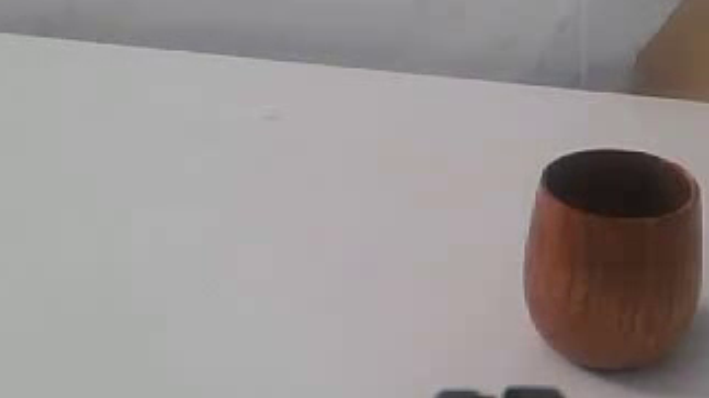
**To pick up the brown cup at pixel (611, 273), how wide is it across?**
0.072 m.

